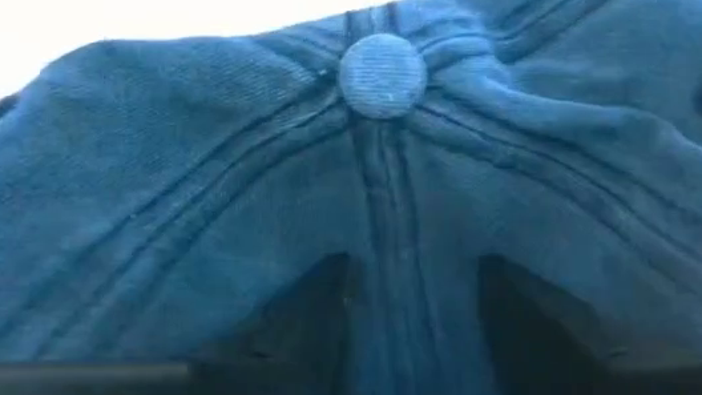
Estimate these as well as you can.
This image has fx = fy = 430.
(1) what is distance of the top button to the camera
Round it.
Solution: 0.10 m.
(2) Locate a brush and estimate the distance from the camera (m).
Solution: I don't see a brush.
